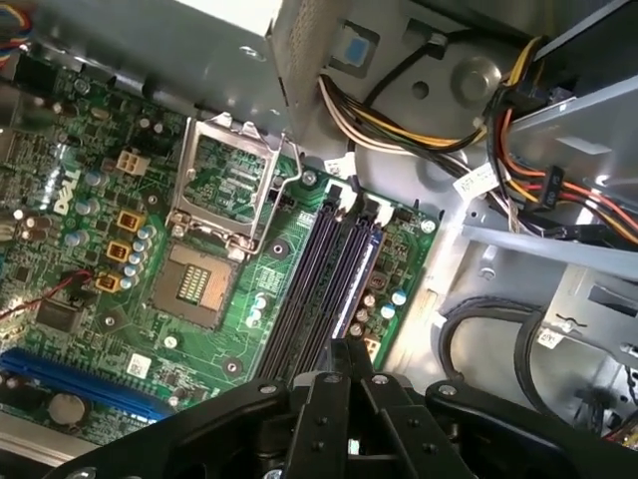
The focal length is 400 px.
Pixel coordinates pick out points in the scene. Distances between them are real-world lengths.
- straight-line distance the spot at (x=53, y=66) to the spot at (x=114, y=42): 91 millimeters
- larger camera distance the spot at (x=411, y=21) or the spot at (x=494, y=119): the spot at (x=411, y=21)
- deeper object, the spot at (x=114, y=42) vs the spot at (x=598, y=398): the spot at (x=598, y=398)
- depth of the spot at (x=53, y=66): 205 millimeters
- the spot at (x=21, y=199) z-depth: 215 millimeters
